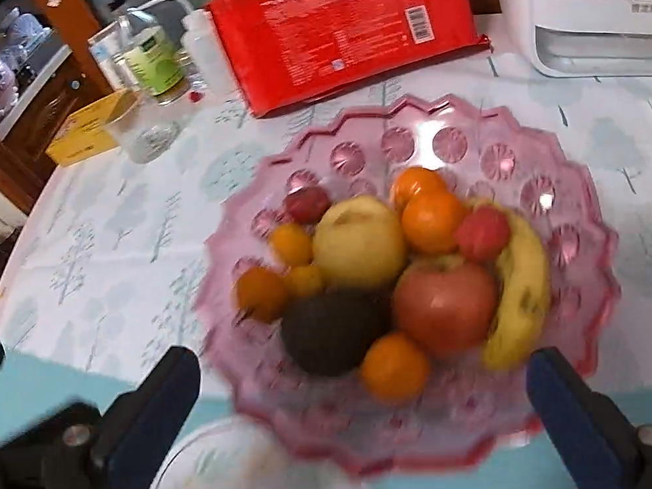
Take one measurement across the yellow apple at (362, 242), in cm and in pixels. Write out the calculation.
Real size ≈ 6.6 cm
Opposite edges: (311, 242), (406, 242)
Size in pixels = 406 - 311 = 95 px
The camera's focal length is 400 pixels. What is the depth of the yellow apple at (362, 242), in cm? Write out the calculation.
Distance = focal length × real size / size in pixels = 400 × 6.6 / 95 = 27.8 cm
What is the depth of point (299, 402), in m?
0.23
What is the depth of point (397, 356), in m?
0.22
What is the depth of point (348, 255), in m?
0.26
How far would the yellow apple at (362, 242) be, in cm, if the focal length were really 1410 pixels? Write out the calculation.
Distance = focal length × real size / size in pixels = 1410 × 6.6 / 95 = 98.0 cm
